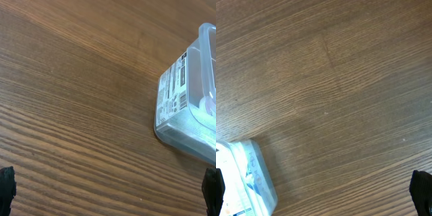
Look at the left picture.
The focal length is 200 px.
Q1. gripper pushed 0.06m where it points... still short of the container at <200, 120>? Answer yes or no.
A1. Yes

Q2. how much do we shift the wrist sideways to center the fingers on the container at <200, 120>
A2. 10.2cm right

